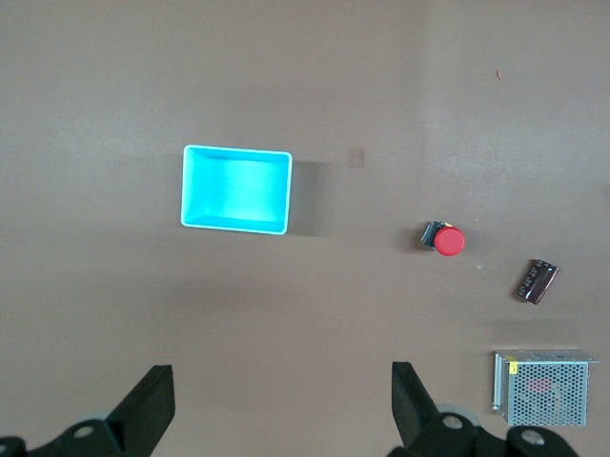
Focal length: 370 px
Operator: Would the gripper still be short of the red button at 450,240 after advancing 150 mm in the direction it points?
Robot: Yes
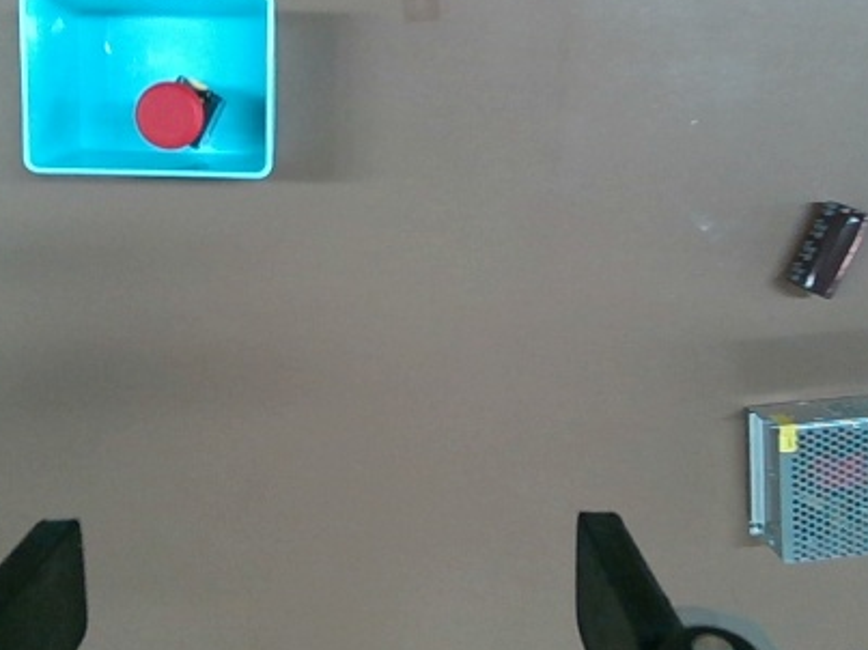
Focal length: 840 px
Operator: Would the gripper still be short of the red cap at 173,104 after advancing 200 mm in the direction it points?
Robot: Yes
